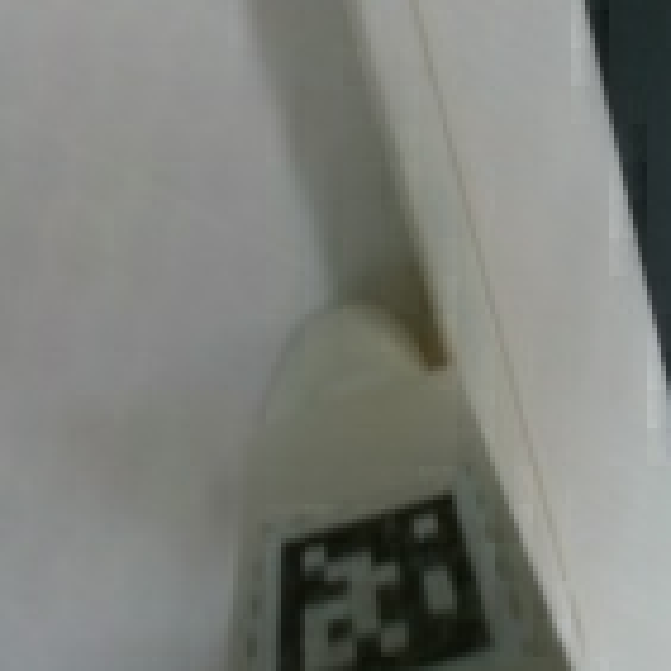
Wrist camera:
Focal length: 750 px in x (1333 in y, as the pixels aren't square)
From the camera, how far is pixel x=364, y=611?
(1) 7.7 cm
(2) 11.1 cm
1
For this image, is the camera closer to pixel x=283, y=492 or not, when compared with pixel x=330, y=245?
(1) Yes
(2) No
1
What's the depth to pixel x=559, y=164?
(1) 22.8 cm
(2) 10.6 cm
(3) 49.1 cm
2
